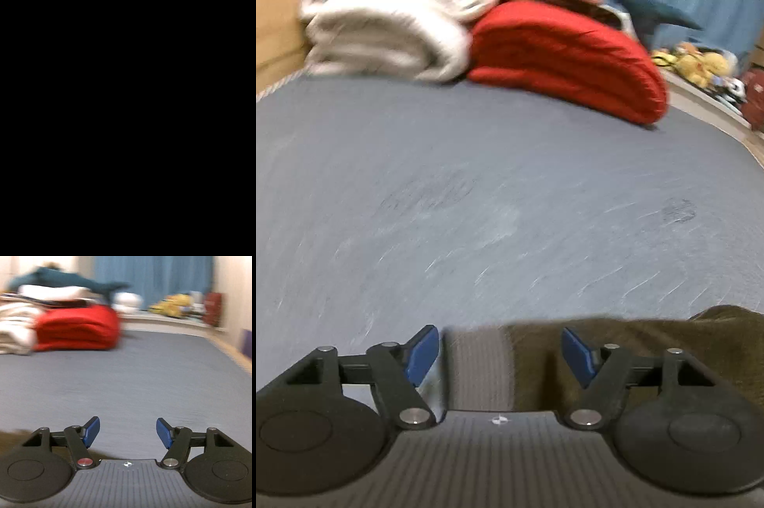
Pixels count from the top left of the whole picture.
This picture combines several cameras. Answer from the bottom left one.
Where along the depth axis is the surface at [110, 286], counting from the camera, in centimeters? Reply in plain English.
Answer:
Measured from the camera, the surface at [110, 286] is 76.9 centimeters away.
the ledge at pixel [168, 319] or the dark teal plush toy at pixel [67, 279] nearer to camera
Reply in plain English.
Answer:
Between the ledge at pixel [168, 319] and the dark teal plush toy at pixel [67, 279], the one more in the foreground is the dark teal plush toy.
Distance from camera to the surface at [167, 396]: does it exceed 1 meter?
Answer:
No.
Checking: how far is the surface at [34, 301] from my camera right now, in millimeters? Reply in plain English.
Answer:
The range from the camera to the surface at [34, 301] is 754 millimeters.
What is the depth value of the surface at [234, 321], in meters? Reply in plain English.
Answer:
The surface at [234, 321] is at a depth of 1.042 meters.
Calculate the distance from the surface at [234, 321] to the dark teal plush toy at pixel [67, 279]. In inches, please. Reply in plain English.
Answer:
Measured point to point, the surface at [234, 321] and the dark teal plush toy at pixel [67, 279] are 60.0 inches apart.
